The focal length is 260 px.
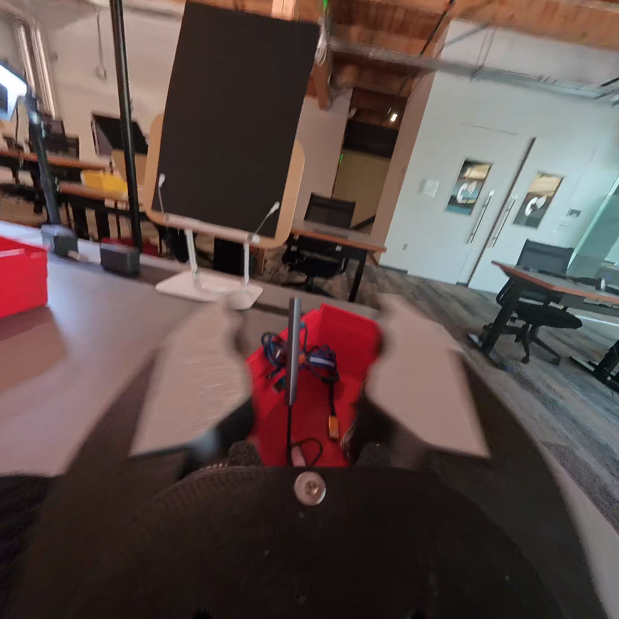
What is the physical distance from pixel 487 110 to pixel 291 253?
397.0cm

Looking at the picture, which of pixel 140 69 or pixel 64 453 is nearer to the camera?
pixel 64 453

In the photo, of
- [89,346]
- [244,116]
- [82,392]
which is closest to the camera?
[82,392]

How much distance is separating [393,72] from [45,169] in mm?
6273

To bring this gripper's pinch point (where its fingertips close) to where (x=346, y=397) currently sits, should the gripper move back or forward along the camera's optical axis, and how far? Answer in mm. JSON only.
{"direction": "forward", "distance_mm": 244}

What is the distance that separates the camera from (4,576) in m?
0.159

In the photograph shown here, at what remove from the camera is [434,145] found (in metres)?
4.015

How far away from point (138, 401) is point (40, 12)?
6941mm

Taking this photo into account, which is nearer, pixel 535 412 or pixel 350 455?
pixel 350 455

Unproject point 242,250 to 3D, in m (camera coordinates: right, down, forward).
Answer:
(-0.577, -0.505, 2.229)

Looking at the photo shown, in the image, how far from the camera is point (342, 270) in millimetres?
2338

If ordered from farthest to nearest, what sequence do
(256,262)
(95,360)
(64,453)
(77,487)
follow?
1. (256,262)
2. (95,360)
3. (64,453)
4. (77,487)

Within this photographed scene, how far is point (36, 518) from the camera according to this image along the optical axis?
0.609 feet

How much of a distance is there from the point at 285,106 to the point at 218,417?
648 millimetres

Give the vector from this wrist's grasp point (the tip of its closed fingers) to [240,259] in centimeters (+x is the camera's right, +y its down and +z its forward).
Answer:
(-60.4, -43.0, 212.4)

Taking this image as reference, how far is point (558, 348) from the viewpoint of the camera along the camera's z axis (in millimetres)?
2809

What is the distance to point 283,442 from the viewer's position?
29.9 cm

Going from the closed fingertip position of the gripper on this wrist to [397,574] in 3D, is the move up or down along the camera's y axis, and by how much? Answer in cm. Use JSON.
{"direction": "down", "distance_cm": 4.9}

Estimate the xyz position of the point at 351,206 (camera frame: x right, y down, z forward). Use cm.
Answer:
(39.5, -96.4, 243.8)

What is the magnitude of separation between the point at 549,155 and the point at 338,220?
389.0cm

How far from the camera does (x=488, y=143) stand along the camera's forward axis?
391.5 centimetres

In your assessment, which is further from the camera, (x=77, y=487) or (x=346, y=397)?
(x=346, y=397)

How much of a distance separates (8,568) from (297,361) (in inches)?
9.55

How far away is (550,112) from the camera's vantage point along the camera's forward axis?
3686 mm

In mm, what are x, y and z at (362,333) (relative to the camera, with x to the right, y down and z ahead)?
(88, 40, 431)

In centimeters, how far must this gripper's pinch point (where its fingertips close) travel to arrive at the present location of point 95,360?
37.6

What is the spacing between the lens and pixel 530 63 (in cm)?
346.2
